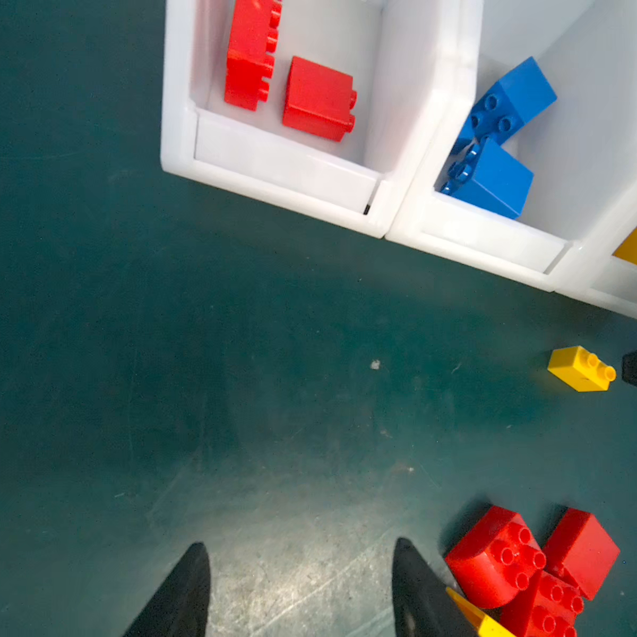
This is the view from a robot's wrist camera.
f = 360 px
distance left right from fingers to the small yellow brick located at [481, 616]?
Right by 9.4 centimetres.

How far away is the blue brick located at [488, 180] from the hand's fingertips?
20.6 centimetres.

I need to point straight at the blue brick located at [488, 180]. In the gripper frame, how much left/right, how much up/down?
Right by 10.9 centimetres, then up by 6.8 centimetres.

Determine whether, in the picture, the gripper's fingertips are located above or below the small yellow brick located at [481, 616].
Above.

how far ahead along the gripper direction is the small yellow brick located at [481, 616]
4.0 centimetres.

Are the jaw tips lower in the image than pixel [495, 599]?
No.

